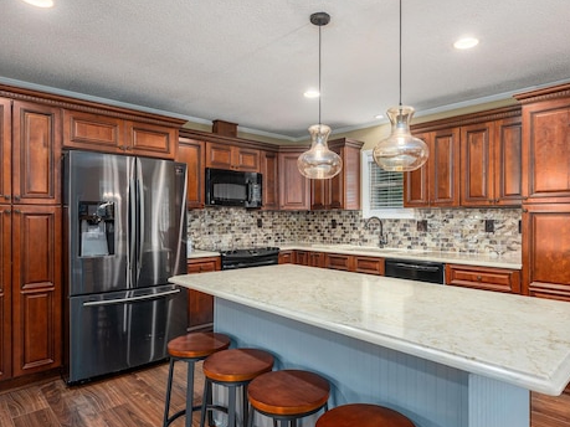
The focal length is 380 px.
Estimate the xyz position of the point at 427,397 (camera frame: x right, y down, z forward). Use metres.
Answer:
(0.53, 0.69, 1.38)

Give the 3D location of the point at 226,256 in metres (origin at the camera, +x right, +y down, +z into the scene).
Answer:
(-0.64, 0.48, 4.36)

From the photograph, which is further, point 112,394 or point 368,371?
point 112,394

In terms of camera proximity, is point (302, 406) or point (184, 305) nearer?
point (302, 406)

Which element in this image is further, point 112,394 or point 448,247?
point 448,247

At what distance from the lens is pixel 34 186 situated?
128 inches

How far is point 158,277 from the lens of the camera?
360 cm

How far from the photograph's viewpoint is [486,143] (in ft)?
11.5

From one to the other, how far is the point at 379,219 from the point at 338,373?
3212 millimetres

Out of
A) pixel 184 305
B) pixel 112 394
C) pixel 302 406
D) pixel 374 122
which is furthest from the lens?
pixel 374 122

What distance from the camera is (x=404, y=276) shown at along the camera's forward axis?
3.75 metres

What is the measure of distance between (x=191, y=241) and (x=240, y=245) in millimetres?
727

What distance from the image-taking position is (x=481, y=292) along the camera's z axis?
1.92 metres

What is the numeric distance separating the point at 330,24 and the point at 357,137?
2.75m

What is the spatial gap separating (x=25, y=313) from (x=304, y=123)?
3518 millimetres

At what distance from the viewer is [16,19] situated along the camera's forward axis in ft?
8.17

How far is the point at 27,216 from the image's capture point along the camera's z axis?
3225 mm

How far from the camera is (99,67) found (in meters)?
3.24

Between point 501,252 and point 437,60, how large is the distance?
200cm

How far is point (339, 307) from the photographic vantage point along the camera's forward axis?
1.63 meters

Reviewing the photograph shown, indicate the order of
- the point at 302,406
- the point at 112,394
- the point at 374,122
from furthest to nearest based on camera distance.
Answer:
the point at 374,122 → the point at 112,394 → the point at 302,406

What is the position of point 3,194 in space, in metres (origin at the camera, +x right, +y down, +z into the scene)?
(-2.12, -0.14, 3.13)

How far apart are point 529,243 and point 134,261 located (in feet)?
10.9
